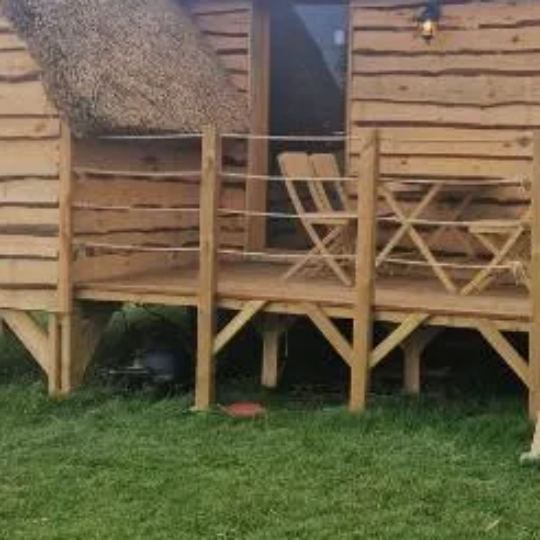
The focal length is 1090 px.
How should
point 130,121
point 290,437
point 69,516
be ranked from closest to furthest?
point 69,516, point 290,437, point 130,121

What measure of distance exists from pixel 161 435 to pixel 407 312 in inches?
75.8

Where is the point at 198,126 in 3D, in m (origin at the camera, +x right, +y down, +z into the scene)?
(-0.62, -1.27, 9.61)

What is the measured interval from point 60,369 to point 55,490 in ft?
8.42

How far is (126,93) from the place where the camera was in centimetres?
889

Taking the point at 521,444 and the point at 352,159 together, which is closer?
the point at 521,444

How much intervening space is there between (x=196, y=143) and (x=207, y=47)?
937 millimetres

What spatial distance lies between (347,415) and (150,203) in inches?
130

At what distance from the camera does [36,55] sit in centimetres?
852

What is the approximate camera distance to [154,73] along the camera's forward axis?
30.4 ft

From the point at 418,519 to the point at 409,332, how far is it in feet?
7.87

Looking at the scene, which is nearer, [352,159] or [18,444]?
[18,444]

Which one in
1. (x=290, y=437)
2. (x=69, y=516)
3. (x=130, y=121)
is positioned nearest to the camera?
(x=69, y=516)

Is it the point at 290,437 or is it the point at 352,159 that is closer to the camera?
the point at 290,437

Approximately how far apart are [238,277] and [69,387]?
1628mm

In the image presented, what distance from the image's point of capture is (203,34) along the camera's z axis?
1059 cm

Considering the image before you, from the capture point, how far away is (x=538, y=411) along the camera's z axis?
22.8 ft

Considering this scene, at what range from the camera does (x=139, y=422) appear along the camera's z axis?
805 cm

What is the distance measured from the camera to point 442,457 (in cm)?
662

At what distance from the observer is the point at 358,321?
7794 mm

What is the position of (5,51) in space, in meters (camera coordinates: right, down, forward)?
(-2.17, -1.80, 9.06)

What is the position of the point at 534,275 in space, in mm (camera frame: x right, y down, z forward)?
(1726, 36, 7016)

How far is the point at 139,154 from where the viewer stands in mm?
9743
